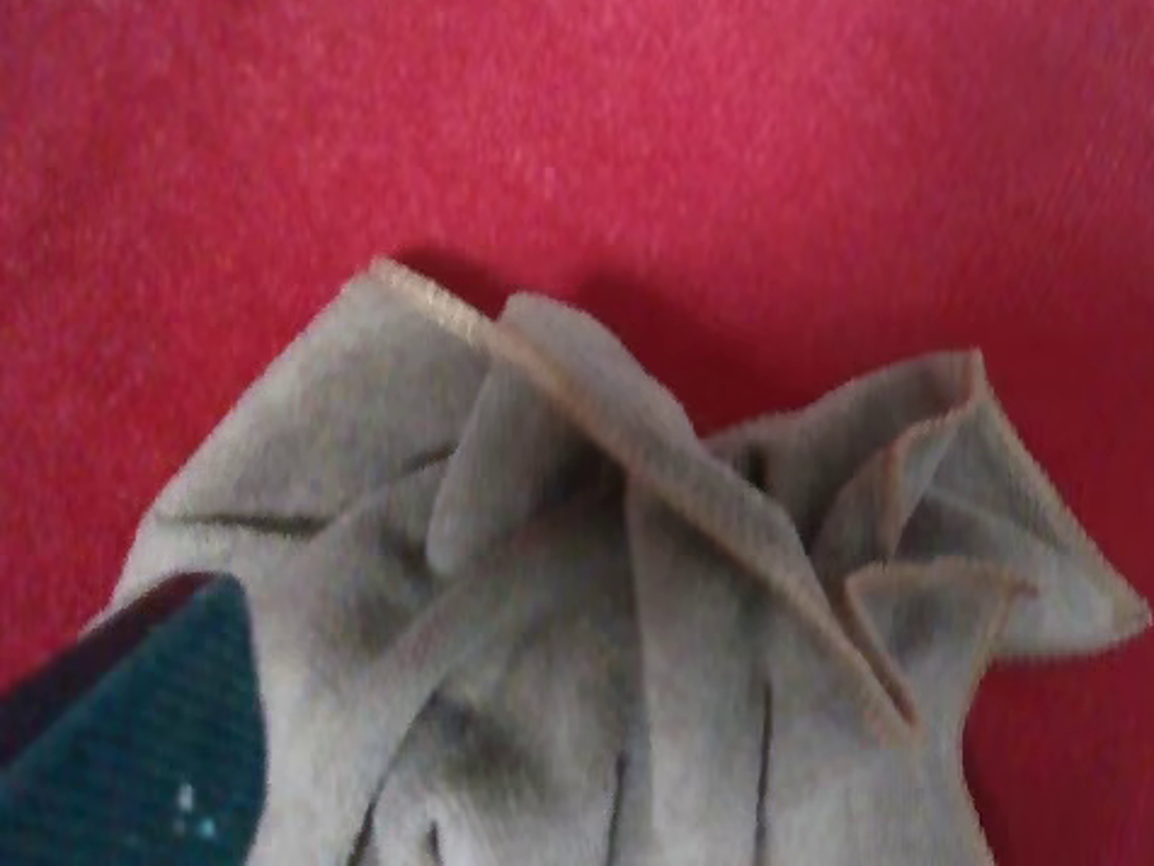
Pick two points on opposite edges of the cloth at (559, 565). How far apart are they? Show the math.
Actual span ≈ 18.4 cm
Endpoints: (127, 565), (1109, 565)
Span in the image = 1109 - 127 = 982 px
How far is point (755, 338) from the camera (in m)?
0.294
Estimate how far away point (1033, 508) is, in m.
0.292
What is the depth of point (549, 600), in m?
0.239
